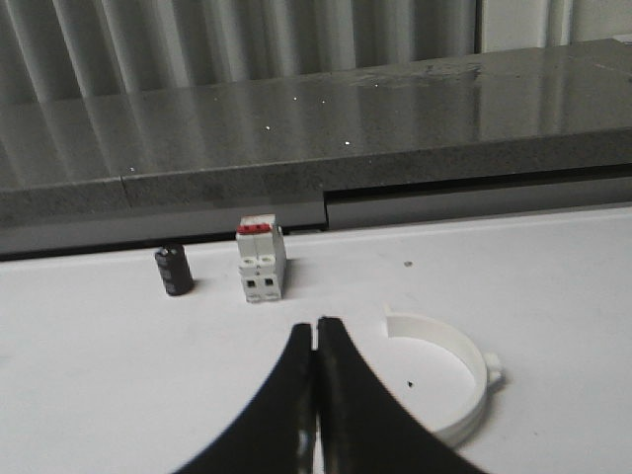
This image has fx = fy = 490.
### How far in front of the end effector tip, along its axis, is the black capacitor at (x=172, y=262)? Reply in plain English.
The black capacitor at (x=172, y=262) lies ahead of the gripper tips, along the gripper axis, by 34.6 centimeters.

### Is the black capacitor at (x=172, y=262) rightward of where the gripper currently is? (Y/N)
N

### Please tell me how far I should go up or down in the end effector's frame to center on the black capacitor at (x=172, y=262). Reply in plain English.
The TCP, moving up or down in the end effector's frame to center on the black capacitor at (x=172, y=262), needs to go 13.5 centimeters down.

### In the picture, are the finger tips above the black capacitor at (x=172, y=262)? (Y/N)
N.

